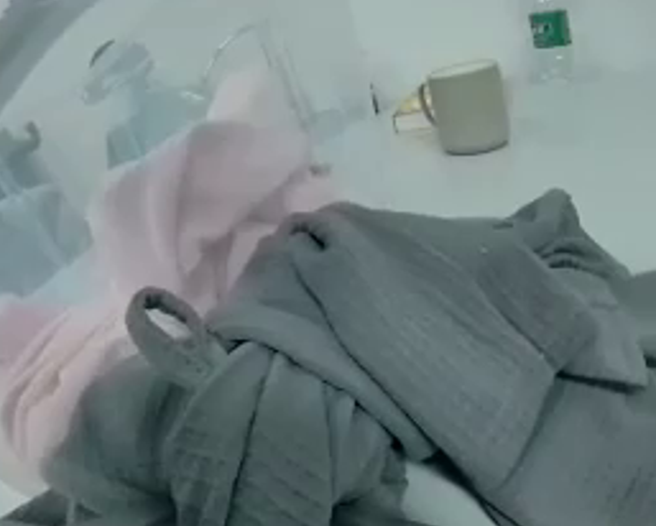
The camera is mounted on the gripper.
Input: Pixel [409, 11] to pixel [583, 65], how far?
1) 186.6 centimetres
2) 105.4 centimetres
3) 33.6 centimetres
4) 59.5 centimetres
Output: 3)
Input: Pixel [583, 77] to pixel [514, 208], how far?
1) 98.3 centimetres
2) 50.5 centimetres
3) 191.1 centimetres
4) 26.0 centimetres
Output: 2)
Input: Pixel [476, 180] to pixel [458, 139], how far?
1) 8.0 centimetres
2) 14.7 centimetres
Output: 1)
Input: Now determine: pixel [583, 77] or pixel [458, 139], which is farther from the camera?
1) pixel [583, 77]
2) pixel [458, 139]
Output: 1)
Input: the camera and pixel [583, 65] more than 100 centimetres apart?
1) Yes
2) No
Output: 2)
